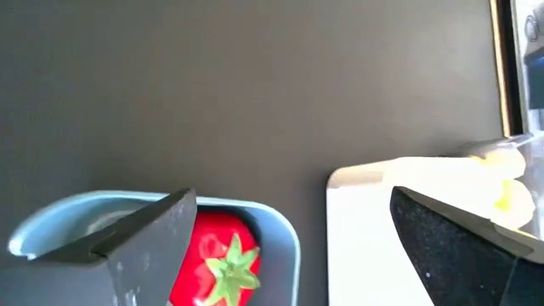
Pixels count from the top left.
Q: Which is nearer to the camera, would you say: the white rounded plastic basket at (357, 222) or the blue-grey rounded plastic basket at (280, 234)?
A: The blue-grey rounded plastic basket
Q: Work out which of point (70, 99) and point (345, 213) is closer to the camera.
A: Point (70, 99)
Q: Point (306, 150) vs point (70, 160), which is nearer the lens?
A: Point (70, 160)
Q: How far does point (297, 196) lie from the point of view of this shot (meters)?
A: 0.270m
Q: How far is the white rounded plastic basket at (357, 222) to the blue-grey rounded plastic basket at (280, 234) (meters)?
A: 0.089m
